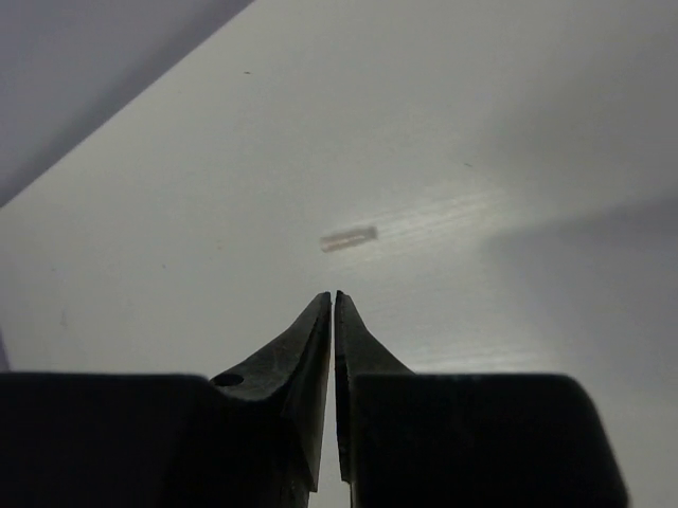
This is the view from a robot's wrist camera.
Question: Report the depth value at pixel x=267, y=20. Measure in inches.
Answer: About 10.5 inches

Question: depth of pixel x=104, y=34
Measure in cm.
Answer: About 29.6 centimeters

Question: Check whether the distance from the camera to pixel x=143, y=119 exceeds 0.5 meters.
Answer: No

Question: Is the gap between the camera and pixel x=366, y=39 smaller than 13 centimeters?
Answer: No

